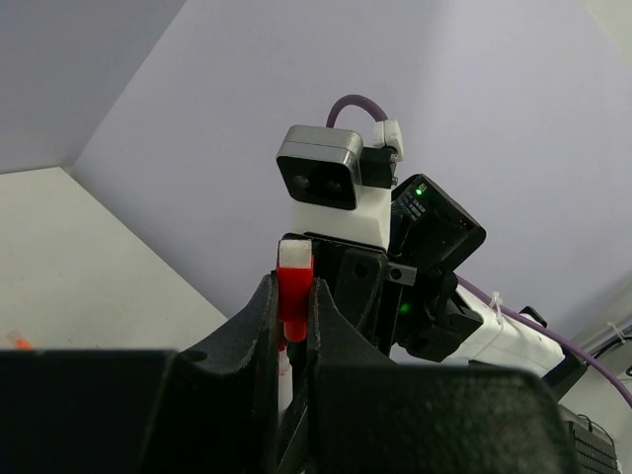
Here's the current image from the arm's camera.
[request] Tell which is farther away: pixel (498, 24) or pixel (406, 343).
[reply] Pixel (498, 24).
[request] Depth order question: does pixel (441, 395) come after pixel (34, 105) going away from the camera? (Y/N)
[reply] N.
[request] From this vantage point, how far off is pixel (481, 200)?
[reply] 73.4cm.
[request] What's the camera's distance to pixel (290, 202)?
[reply] 77.9cm.
